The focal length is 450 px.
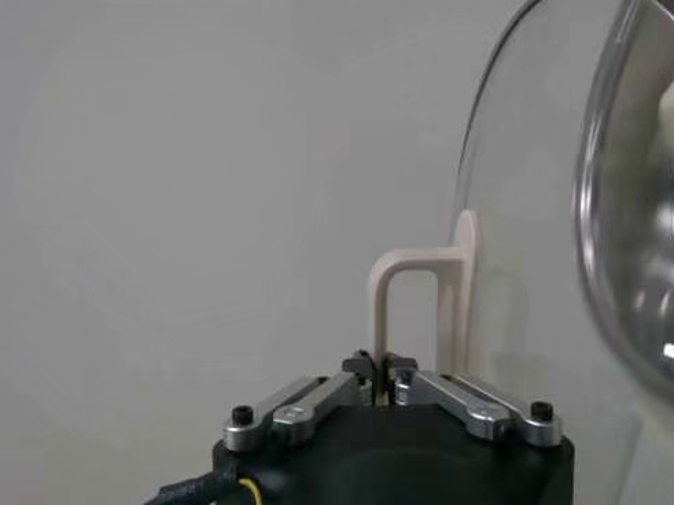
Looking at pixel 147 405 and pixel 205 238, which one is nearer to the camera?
pixel 205 238

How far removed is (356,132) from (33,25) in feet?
1.170

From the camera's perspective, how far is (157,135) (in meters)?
0.494

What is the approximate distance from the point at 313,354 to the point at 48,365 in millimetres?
328

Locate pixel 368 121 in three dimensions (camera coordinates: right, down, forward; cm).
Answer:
(3.4, -13.9, 48.1)

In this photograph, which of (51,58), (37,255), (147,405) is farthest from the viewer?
(147,405)

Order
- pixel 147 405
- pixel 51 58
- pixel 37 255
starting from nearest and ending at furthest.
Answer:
pixel 51 58, pixel 37 255, pixel 147 405

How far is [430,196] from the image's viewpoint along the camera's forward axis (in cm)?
50.4

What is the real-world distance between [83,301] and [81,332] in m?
0.042

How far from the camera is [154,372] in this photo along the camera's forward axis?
561 millimetres

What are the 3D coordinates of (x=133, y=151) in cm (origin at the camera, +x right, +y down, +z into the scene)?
(-22.0, -10.9, 49.9)

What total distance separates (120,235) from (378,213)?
293 millimetres

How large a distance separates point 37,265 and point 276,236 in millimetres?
279

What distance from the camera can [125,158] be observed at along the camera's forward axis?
0.500 m

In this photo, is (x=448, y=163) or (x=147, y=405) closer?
(x=448, y=163)

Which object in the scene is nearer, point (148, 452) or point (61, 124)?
point (61, 124)

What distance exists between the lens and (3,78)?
19.40 inches

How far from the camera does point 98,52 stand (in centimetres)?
47.9

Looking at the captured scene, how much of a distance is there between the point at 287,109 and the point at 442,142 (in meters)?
0.170

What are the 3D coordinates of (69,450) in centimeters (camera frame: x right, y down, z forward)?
(-34.7, 25.7, 58.8)

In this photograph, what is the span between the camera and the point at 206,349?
553 mm

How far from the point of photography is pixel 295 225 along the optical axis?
51.3 centimetres

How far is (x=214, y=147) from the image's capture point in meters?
0.494
